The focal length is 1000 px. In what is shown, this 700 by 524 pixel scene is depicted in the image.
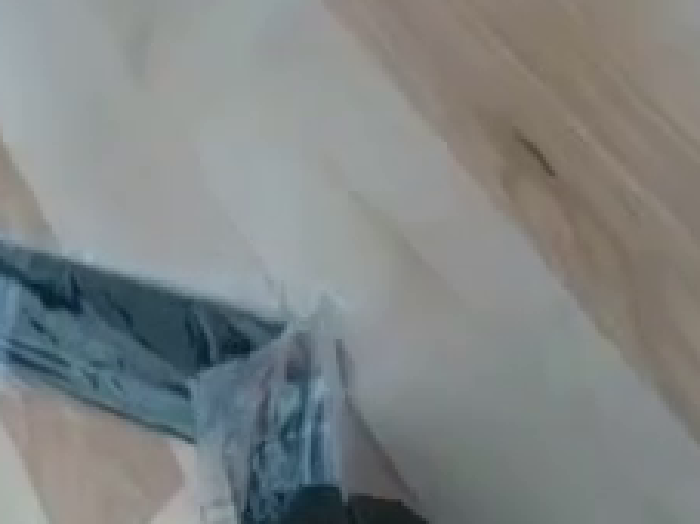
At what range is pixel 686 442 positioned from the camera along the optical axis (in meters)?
0.146

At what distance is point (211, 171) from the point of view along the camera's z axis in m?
0.210

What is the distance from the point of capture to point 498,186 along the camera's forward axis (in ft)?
0.554

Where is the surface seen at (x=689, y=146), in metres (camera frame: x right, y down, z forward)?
(0.048, -0.016, 0.151)

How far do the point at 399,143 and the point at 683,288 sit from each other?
0.057m

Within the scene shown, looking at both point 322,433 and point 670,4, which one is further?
point 322,433

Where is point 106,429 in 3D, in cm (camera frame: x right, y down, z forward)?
(-5.6, 3.8, 22.2)

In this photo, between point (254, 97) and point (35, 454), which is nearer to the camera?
point (254, 97)

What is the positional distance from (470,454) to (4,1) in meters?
0.177

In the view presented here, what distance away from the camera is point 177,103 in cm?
21.8

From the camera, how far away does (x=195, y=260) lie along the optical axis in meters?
0.210

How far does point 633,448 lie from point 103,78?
0.147 meters

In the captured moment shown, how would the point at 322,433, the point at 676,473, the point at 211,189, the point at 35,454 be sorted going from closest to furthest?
the point at 676,473 < the point at 322,433 < the point at 211,189 < the point at 35,454

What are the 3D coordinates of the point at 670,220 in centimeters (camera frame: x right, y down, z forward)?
(4.6, -0.6, 15.2)

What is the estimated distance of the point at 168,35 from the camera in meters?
0.221

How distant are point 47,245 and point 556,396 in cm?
13.7

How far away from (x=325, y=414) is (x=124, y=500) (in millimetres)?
61

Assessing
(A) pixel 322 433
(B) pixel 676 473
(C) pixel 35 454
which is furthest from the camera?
(C) pixel 35 454

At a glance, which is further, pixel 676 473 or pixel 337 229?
pixel 337 229

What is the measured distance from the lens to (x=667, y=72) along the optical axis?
0.505 ft

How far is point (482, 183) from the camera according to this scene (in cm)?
17.1

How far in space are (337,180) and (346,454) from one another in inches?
2.00

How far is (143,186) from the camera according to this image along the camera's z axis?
222 millimetres
